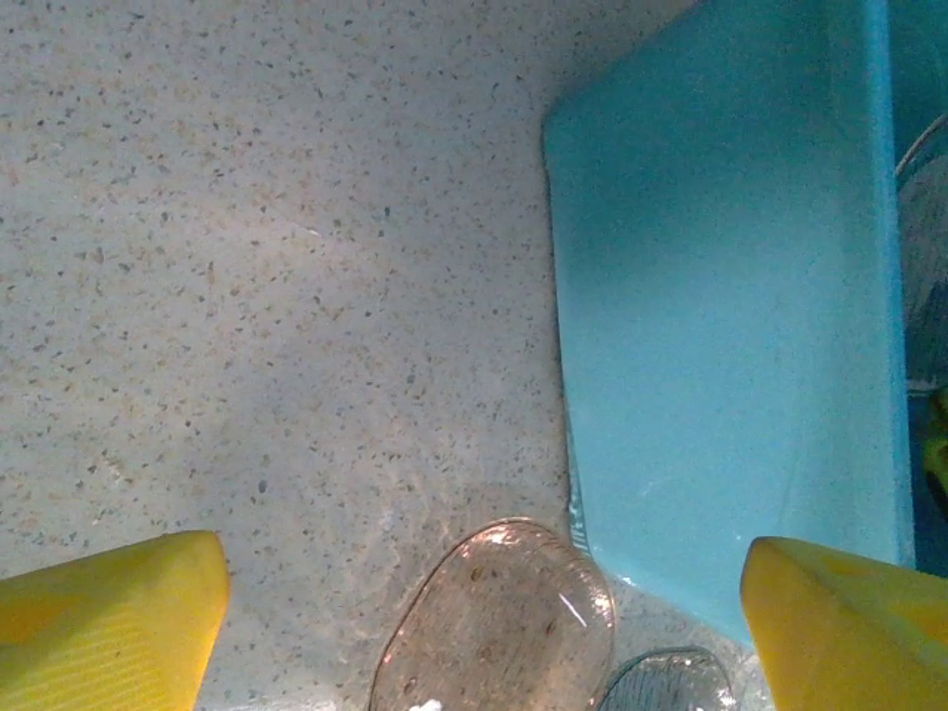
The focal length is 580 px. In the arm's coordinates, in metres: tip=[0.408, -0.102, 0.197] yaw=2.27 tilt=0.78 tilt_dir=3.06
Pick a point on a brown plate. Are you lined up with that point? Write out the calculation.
Brown plate: at (496, 624)
Going straight down, the gripper lands at: (242, 452)
Gap right in the image: about 0.133 m
Gap up in the image: about -0.101 m
Image right, in the arm's axes = (cos(yaw), sin(yaw)) = (cos(2.27), sin(2.27)) = (-0.644, 0.765)
Image up, in the arm's axes = (-sin(yaw), cos(yaw)) = (-0.765, -0.644)
Move = gap right * image right + gap up * image up = 0.133 * (-0.644, 0.765) + (-0.101) * (-0.765, -0.644) = (-0.008, 0.167) m
Target = tip + move = (0.408, -0.102) + (-0.008, 0.167) = (0.400, 0.065) m
Distance to move = sqrt((-0.008)^2 + 0.167^2) = 0.167 m
Lined up (within 0.02 m)? 0.167 >= 0.02, so no
